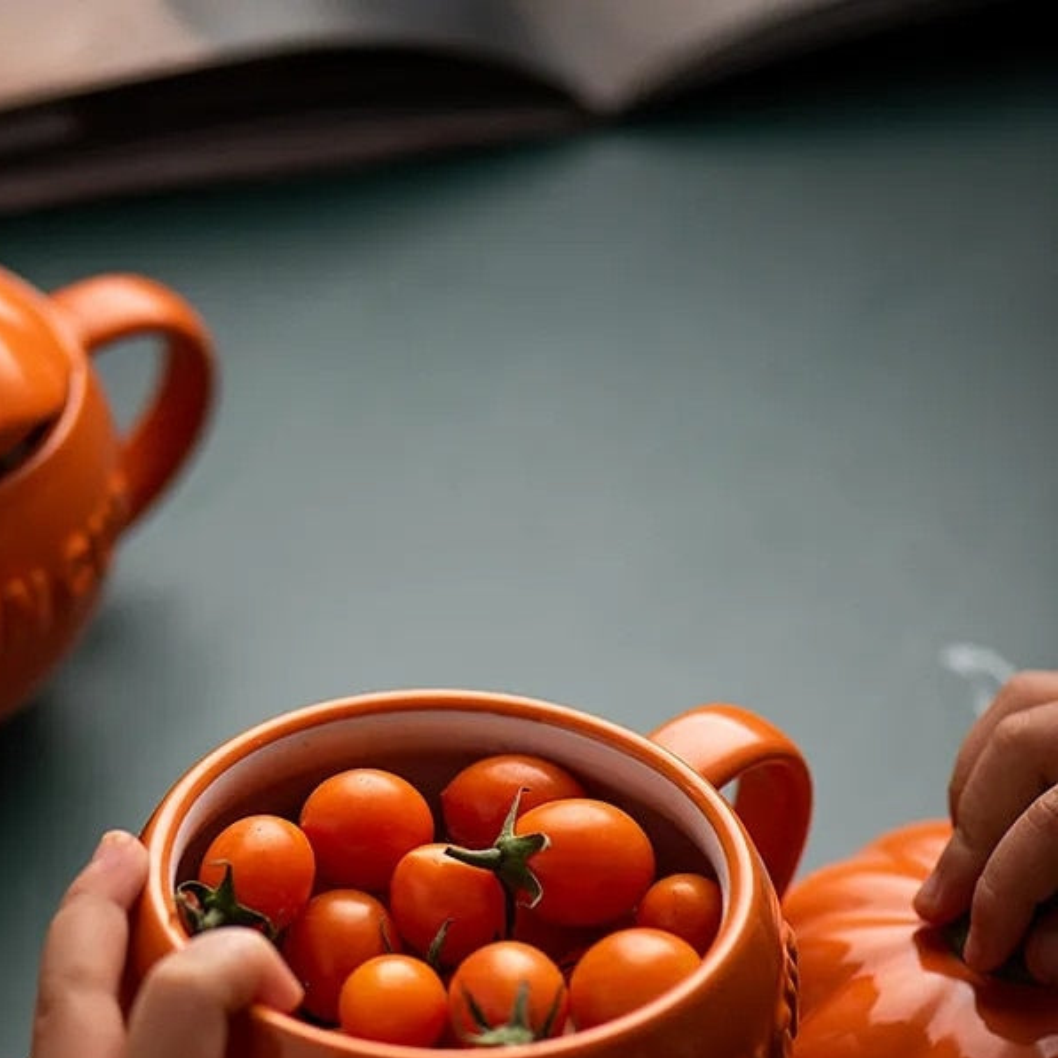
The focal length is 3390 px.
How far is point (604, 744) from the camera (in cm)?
66.9
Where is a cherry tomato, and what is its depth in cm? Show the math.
Pixel: (497, 794)
Edge pixels: (442, 819), (563, 767)
Span in pixels = √((563 - 442)² + (819 - 767)²) = 132 px
Physical span ≈ 2.6 cm
Distance = focal length · physical span / span in pixels = 3390 · 2.6 / 132 = 66.8 cm
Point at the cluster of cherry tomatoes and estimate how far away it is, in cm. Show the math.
Pixel: (460, 902)
Edge pixels: (183, 886), (716, 923)
Span in pixels = √((716 - 183)² + (923 - 886)²) = 534 px
Physical span ≈ 10.1 cm
Distance = focal length · physical span / span in pixels = 3390 · 10.1 / 534 = 64.1 cm
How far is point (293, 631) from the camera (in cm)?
87.9
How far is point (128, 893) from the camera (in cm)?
63.2
